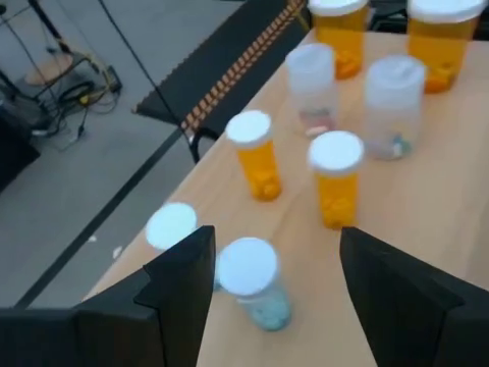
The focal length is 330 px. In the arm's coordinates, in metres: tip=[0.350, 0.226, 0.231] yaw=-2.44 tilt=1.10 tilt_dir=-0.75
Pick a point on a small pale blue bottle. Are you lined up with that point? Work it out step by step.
Small pale blue bottle: at (252, 283)
Spot straight below the gripper: (303, 330)
Error right in the picture: about -0.015 m
Error up in the picture: about 0.001 m
Picture right, in the arm's axes = (cos(yaw), sin(yaw)) = (cos(-2.44), sin(-2.44)) = (-0.764, -0.645)
Picture up, in the arm's axes = (-sin(yaw), cos(yaw)) = (0.645, -0.764)
Move = error right * picture right + error up * picture up = -0.015 * (-0.764, -0.645) + 0.001 * (0.645, -0.764) = (0.012, 0.009) m
Target = tip + move = (0.350, 0.226) + (0.012, 0.009) = (0.362, 0.235) m
Length of the move = sqrt(0.012^2 + 0.009^2) = 0.015 m
Lined up (within 0.02 m)? 0.015 < 0.02, so yes
